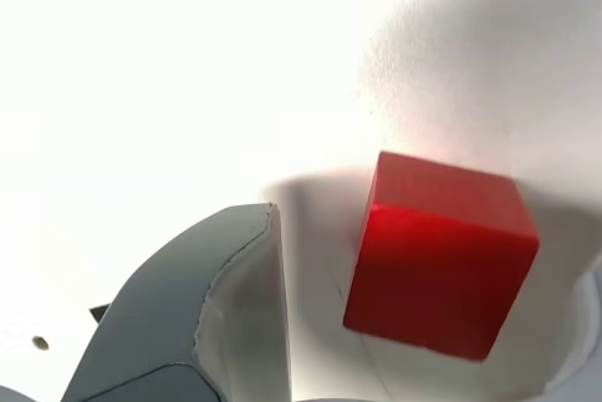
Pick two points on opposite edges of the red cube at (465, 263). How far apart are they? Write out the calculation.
Real size ≈ 3.7 cm
Edge pixels: (361, 241), (523, 276)
Apparent size = sqrt((523 - 361)^2 + (276 - 241)^2) = 166 px
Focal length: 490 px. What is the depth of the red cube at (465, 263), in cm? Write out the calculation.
Depth = focal length * real size / apparent size = 490 * 3.7 / 166 = 10.9 cm
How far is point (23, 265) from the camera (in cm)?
21.3
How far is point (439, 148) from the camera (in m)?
0.145
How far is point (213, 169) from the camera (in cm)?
16.7
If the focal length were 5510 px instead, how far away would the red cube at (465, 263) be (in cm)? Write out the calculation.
Depth = focal length * real size / apparent size = 5510 * 3.7 / 166 = 122.8 cm
